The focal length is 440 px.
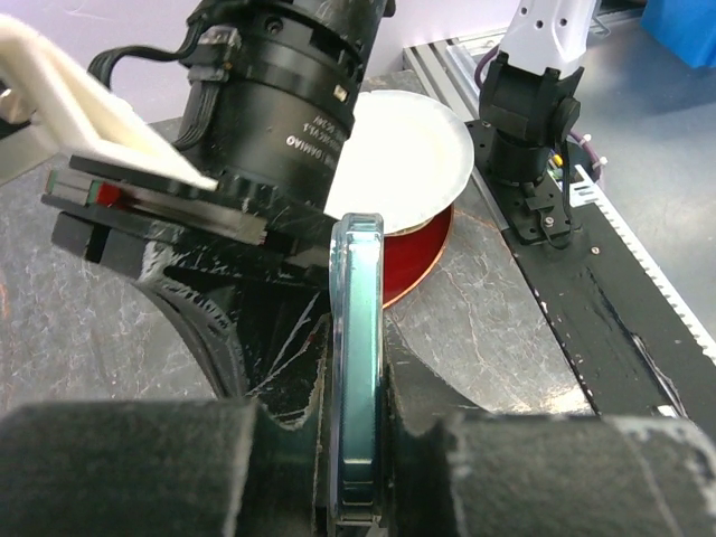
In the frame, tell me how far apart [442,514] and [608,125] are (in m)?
0.632

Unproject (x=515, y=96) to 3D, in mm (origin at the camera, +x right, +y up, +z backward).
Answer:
(137, 158, -397)

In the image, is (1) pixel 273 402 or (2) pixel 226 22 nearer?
(1) pixel 273 402

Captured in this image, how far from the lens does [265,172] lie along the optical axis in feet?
0.444

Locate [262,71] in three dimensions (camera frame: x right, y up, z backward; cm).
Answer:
(-3.1, 6.0, -13.2)

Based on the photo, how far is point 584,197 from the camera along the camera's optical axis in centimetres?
48.9

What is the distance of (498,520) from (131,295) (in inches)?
19.80

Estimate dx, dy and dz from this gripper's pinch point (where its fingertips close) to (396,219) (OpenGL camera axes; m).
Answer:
(0.033, 0.067, -0.274)

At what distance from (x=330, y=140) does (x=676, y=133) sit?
0.567 metres

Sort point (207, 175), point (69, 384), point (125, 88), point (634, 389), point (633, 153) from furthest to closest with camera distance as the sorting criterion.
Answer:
1. point (125, 88)
2. point (633, 153)
3. point (69, 384)
4. point (634, 389)
5. point (207, 175)

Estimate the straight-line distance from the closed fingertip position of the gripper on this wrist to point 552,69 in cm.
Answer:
32.8

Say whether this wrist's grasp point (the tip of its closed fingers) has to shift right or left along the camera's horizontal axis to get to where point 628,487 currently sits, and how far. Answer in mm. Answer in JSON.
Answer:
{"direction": "right", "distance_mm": 20}

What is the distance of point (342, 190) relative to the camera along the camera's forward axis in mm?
470

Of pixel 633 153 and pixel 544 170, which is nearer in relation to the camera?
pixel 544 170

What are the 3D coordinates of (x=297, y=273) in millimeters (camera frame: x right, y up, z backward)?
(-23, -1, -151)

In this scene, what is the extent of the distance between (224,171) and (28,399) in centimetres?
41.0

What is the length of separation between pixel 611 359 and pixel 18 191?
0.720 m

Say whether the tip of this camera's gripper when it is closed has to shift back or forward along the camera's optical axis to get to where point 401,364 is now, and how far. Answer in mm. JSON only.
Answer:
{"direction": "back", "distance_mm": 51}

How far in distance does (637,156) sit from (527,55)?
0.243 meters

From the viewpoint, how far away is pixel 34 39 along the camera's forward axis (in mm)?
81

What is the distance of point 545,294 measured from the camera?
1.397 ft

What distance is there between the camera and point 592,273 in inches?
17.04

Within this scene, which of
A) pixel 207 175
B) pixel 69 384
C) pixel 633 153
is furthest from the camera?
pixel 633 153

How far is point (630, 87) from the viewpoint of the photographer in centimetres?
59.1

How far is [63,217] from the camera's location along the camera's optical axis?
127 mm

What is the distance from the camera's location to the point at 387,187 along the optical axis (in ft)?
1.526
